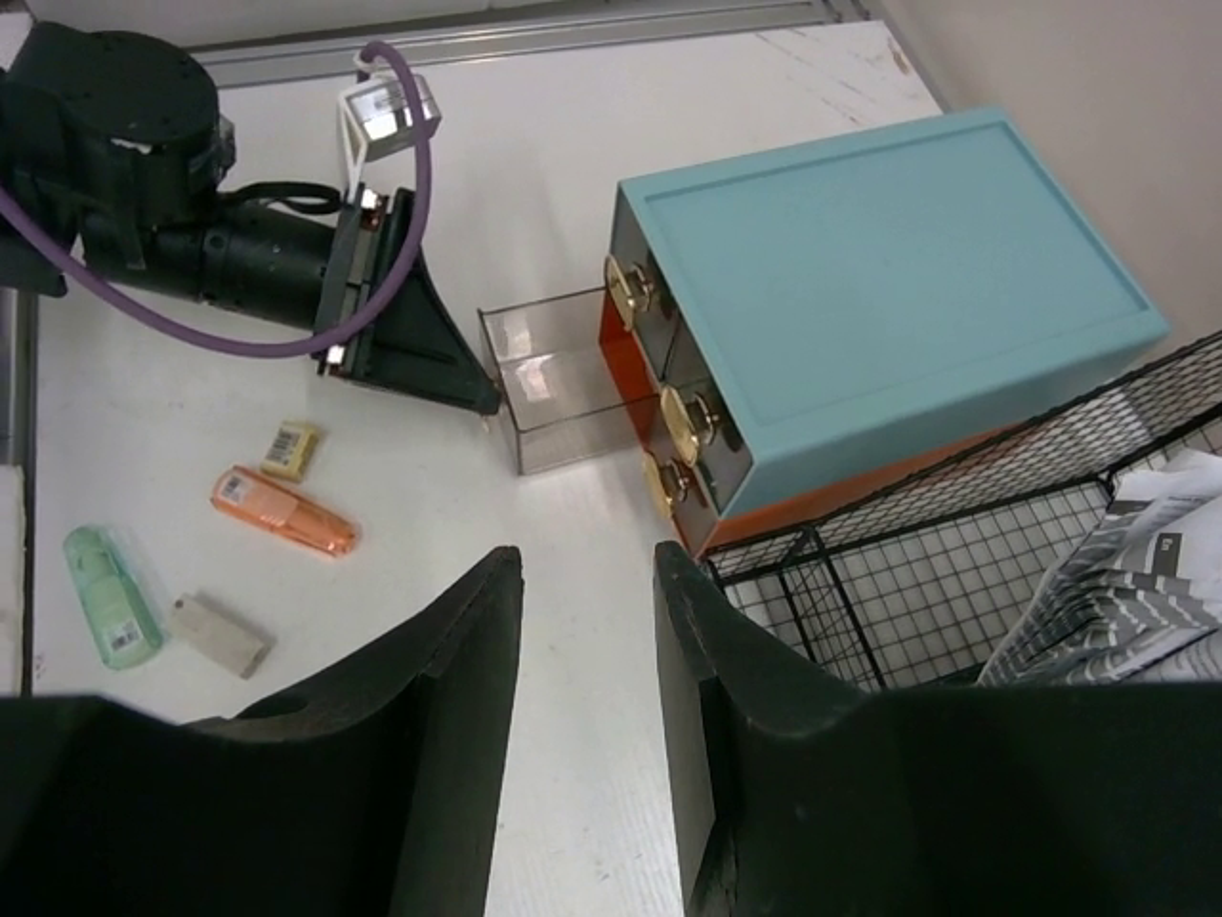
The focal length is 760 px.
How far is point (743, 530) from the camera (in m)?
0.392
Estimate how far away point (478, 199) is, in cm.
54.6
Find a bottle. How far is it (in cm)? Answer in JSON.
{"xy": [125, 631], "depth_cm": 38.4}
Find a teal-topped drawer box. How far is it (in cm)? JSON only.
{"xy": [854, 304], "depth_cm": 35.1}
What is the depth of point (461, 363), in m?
0.392
